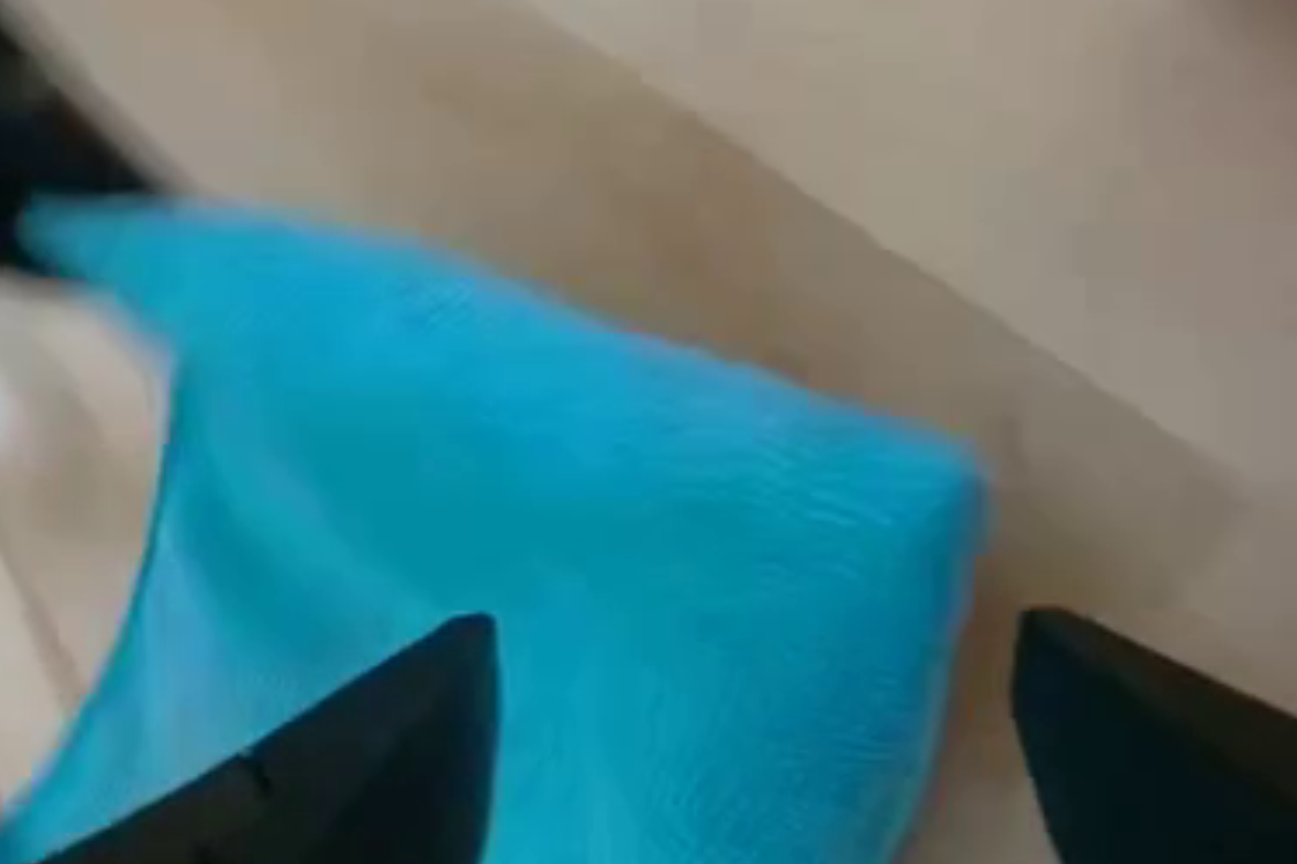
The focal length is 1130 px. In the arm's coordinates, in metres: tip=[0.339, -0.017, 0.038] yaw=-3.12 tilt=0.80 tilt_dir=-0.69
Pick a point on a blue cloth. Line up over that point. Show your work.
Blue cloth: at (736, 497)
Going straight down, the gripper lands at: (916, 645)
Gap right in the picture ≈ -0.020 m
Gap up in the picture ≈ 0.018 m
Picture right, in the arm's axes = (cos(yaw), sin(yaw)) = (cos(-3.12), sin(-3.12)) = (-1.000, -0.022)
Picture up, in the arm's axes = (-sin(yaw), cos(yaw)) = (0.022, -1.000)
Move = gap right × picture right + gap up × picture up = -0.020 × (-1.000, -0.022) + 0.018 × (0.022, -1.000) = (0.020, -0.018) m
Target = tip + move = (0.339, -0.017) + (0.020, -0.018) = (0.359, -0.035) m
Distance to move = √(0.020² + (-0.018)²) = 0.027 m
Already lined up (within 0.02 m)? 0.027 ≥ 0.02, so no
